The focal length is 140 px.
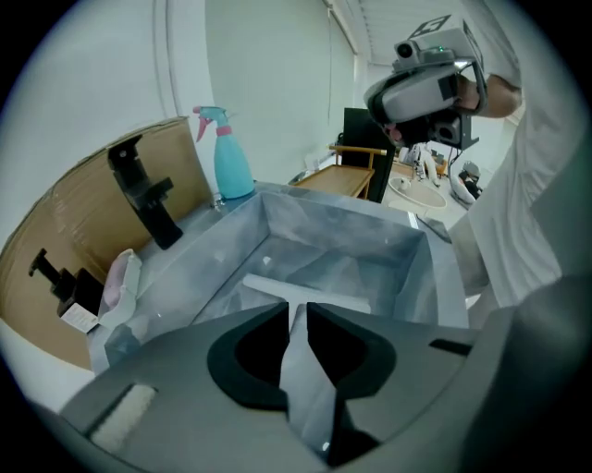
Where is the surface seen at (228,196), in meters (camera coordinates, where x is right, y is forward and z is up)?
(-0.153, 0.281, 0.087)

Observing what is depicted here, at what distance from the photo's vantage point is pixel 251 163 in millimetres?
697

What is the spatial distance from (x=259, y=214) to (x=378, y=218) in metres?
0.25

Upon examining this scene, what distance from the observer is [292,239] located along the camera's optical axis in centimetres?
36.0

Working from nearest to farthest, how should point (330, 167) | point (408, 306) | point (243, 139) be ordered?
point (408, 306) < point (243, 139) < point (330, 167)

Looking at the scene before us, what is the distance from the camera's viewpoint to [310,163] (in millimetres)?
1275

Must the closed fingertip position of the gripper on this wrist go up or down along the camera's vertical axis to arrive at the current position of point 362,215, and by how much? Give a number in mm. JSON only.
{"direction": "up", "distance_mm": 88}

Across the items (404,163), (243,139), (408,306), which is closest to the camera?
(408,306)

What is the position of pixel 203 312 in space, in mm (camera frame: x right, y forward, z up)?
(-195, 234, -159)

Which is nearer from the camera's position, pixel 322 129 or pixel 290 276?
pixel 290 276

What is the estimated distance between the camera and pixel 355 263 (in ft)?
0.95

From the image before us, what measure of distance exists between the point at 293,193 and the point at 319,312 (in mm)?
250

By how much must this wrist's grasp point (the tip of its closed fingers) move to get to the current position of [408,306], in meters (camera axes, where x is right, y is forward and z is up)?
(0.162, 0.058, -0.055)

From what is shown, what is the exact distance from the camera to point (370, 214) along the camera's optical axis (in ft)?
0.72

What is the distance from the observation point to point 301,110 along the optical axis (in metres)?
0.90

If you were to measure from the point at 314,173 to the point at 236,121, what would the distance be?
49.2 cm

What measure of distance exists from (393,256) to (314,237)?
174mm

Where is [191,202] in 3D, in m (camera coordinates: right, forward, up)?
(-0.253, 0.283, 0.079)

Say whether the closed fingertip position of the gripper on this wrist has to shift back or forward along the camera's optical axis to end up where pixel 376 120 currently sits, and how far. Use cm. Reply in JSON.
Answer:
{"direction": "back", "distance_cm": 2.5}

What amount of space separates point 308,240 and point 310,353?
0.23 metres

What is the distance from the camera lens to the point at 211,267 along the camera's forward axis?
0.24 metres

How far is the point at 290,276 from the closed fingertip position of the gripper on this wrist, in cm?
18.3

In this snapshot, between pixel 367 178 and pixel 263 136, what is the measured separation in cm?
64.1

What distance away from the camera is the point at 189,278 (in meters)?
0.20

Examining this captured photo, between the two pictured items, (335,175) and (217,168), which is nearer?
(217,168)

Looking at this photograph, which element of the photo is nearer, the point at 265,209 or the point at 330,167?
the point at 265,209

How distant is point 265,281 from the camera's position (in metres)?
0.26
